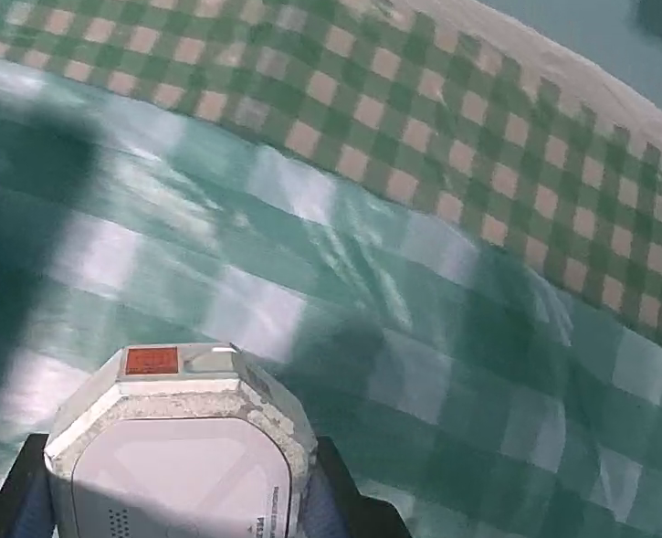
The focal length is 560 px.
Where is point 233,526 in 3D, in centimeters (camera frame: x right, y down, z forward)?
(-1.6, 4.6, 9.3)

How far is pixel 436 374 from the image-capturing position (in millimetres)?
227

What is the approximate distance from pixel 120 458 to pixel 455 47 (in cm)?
67.2

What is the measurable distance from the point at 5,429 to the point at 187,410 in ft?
0.476

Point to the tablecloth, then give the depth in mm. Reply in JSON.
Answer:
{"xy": [520, 376], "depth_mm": 234}

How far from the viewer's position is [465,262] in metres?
0.239

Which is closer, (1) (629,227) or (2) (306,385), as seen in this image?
(2) (306,385)

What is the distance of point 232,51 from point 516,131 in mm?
352

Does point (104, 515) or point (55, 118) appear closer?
point (104, 515)

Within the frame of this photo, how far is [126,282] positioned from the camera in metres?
0.210

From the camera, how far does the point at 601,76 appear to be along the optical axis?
648mm

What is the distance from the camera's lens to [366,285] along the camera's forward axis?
228 mm

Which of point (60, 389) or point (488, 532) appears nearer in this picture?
point (60, 389)

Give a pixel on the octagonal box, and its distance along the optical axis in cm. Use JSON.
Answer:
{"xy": [179, 495], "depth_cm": 9.1}

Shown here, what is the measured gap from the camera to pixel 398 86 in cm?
63.8

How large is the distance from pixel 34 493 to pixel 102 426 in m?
0.017

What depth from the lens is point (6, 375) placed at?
19.2 centimetres

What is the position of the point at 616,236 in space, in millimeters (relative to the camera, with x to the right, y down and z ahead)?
(374, -47, 661)

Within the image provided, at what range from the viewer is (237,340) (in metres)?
0.214
